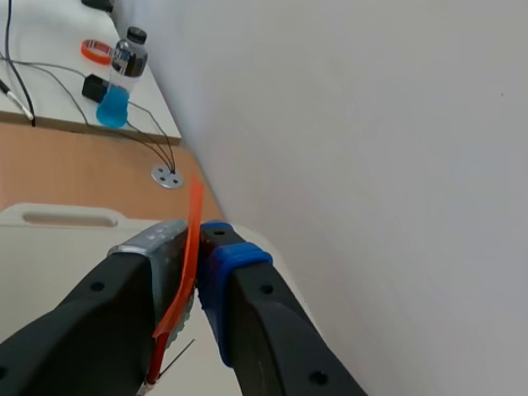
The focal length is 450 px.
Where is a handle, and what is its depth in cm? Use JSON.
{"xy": [33, 213], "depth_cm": 48.6}
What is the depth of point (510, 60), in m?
0.49
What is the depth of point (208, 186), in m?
1.02
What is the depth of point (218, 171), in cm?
99.7
